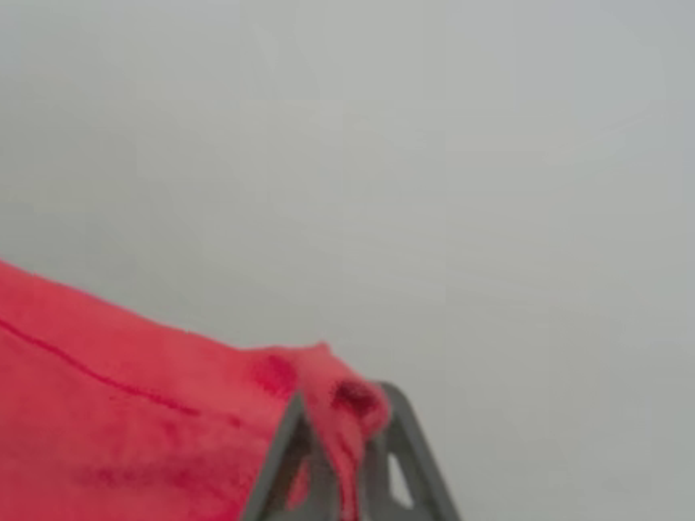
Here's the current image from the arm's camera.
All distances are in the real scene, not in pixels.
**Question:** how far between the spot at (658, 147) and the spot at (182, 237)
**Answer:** Roughly 30.3 cm.

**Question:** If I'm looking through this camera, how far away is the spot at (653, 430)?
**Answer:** Roughly 47.0 cm.

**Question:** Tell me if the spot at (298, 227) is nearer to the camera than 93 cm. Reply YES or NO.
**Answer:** YES.

